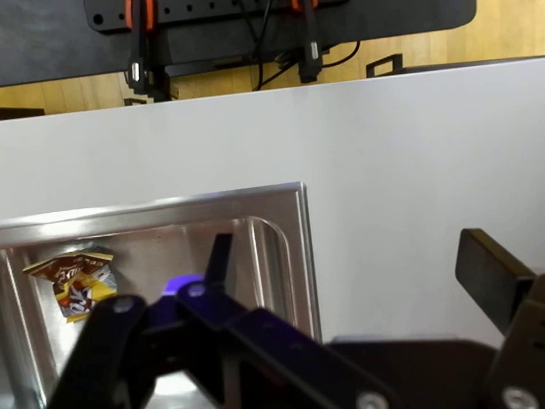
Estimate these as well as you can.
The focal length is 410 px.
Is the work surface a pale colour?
Yes, it's pale.
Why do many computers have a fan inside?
A fan moves air past the hot parts to keep them cool.
Measure the straight-line distance from the spot at pixel <445, 187> to the packet at pixel <78, 283>.
About 50.9 cm.
From the camera's point of view, is the spot at pixel <71, 144> more than 80 cm away? (Y/N)
N
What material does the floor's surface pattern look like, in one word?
Wood
Tell me the distance from the viewpoint to the packet at pixel <78, 283>.
Its depth is about 57.9 cm.
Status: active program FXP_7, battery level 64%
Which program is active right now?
The active program is FXP_7.
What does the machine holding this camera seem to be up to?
It seems to be handling or reaching for things in a metal sink.
